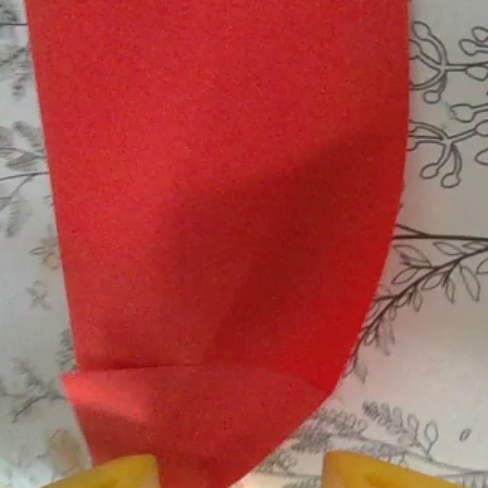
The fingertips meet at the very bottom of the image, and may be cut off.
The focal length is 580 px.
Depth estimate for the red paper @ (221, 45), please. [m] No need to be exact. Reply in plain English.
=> Measured from the camera, the red paper @ (221, 45) is 0.12 m away.
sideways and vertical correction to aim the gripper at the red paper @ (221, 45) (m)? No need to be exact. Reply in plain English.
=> The lateral and vertical move bringing the gripper in line with the red paper @ (221, 45) is 0.00 m to the left and 0.06 m up.
